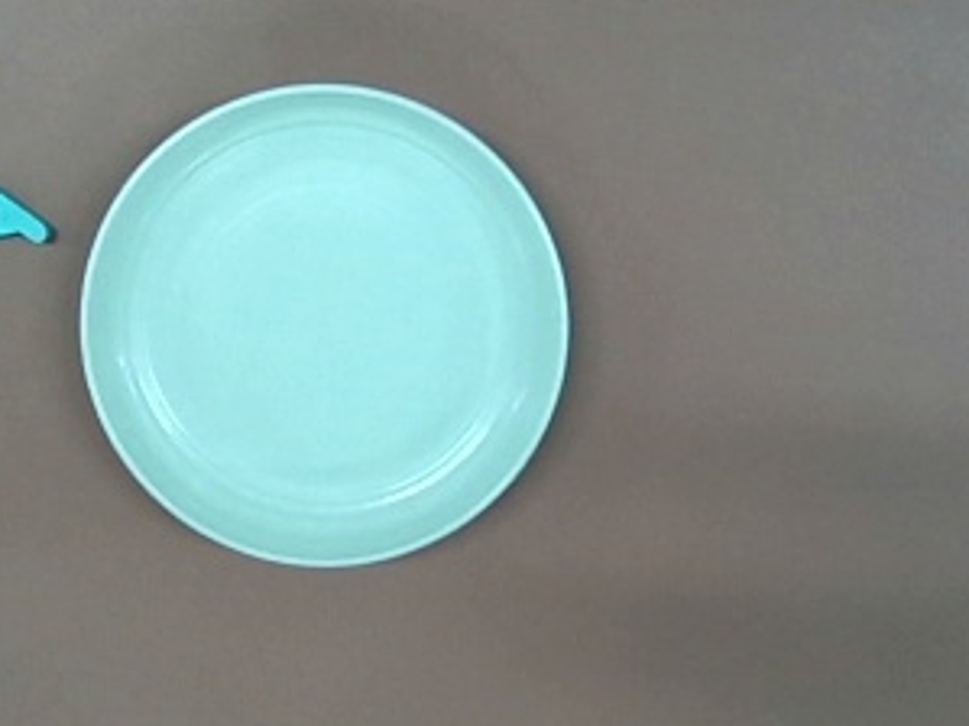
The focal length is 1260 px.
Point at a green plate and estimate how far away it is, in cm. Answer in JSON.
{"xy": [328, 322], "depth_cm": 53.0}
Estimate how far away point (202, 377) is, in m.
0.534
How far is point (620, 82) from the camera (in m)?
0.515
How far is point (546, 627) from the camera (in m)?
0.559
